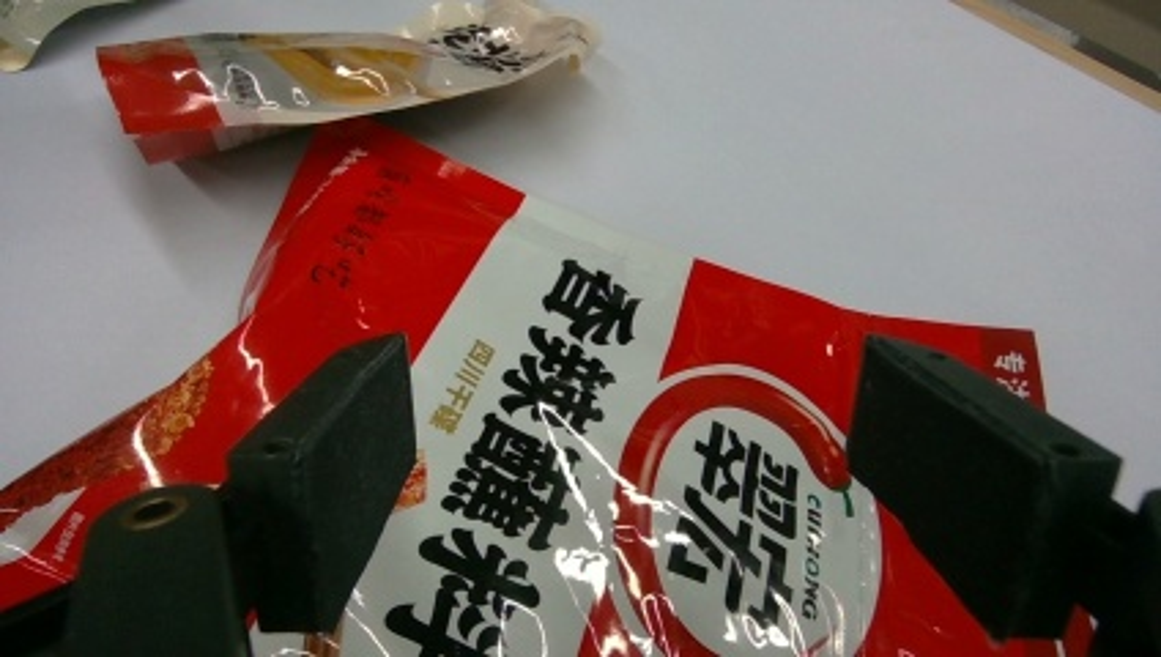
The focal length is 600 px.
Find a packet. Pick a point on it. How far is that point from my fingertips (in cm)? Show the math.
Where the fingertips would meet: pixel (626, 362), depth ≈ 11.2 cm
Packet: pixel (206, 88), depth ≈ 15.5 cm
Ahead = object depth − fingertip depth = 15.5 − 11.2 = 4.3 cm
Right of the fingertips ≈ -10.7 cm
Down from the fingertips ≈ -6.9 cm
Total distance = √(ahead² + right² + down²) = √(4.3² + (-10.7)² + (-6.9)²) = 13.4 cm
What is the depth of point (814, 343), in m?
0.177
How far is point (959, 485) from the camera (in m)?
0.073
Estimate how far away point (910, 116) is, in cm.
26.8
